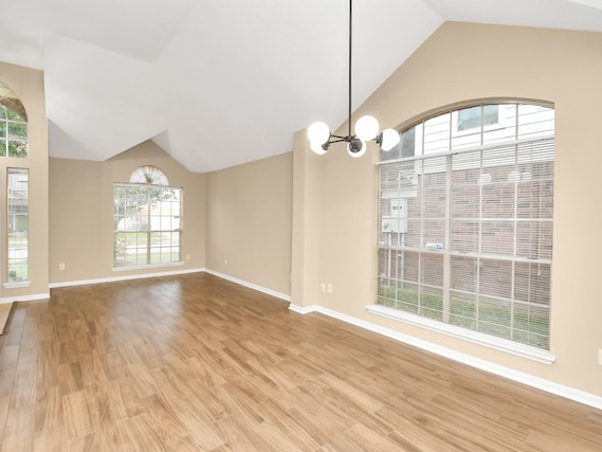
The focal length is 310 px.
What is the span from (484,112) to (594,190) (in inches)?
45.1

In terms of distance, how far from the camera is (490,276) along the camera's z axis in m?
2.99

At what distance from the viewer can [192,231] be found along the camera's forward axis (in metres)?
7.43

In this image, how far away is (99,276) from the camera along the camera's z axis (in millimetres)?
6203

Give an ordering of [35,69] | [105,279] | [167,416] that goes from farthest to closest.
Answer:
1. [105,279]
2. [35,69]
3. [167,416]

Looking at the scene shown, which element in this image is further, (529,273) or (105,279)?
(105,279)

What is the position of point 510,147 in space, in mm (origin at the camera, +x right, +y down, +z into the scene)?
(1908, -713, 2851)

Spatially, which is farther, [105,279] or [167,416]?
[105,279]

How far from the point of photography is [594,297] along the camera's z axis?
2361 millimetres

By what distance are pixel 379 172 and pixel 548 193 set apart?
171 cm

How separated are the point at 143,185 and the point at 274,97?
4.16 m

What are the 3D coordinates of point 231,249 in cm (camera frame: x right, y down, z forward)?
(-149, 50, 663)

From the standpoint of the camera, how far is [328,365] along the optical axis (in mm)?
2920

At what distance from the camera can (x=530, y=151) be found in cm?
275

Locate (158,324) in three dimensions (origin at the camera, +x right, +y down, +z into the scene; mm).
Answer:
(-1804, 1243, 3910)

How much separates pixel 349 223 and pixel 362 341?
57.9 inches

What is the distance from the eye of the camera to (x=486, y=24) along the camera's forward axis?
2.84 meters

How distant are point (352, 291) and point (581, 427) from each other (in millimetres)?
2375

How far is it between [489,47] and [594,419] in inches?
121

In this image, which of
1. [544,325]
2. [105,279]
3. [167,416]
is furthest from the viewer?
[105,279]

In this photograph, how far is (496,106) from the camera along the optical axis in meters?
2.94

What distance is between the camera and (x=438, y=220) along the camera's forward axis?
132 inches

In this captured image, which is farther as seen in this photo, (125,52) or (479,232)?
(125,52)
